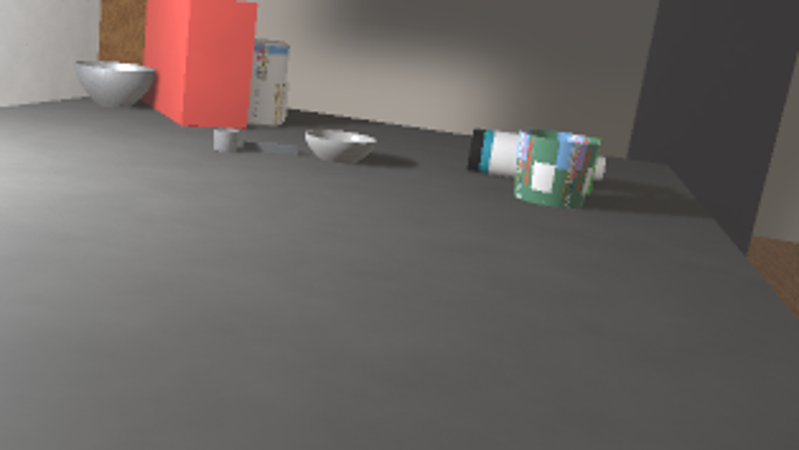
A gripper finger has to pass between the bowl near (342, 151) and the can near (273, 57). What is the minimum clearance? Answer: around 0.177 meters
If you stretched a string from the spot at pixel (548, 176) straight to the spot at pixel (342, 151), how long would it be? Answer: around 0.243 meters
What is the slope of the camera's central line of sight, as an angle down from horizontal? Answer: around 14 degrees
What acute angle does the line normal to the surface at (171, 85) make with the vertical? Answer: around 90 degrees
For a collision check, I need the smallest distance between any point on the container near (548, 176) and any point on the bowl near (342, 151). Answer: around 0.175 meters
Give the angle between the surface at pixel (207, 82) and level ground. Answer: around 90 degrees
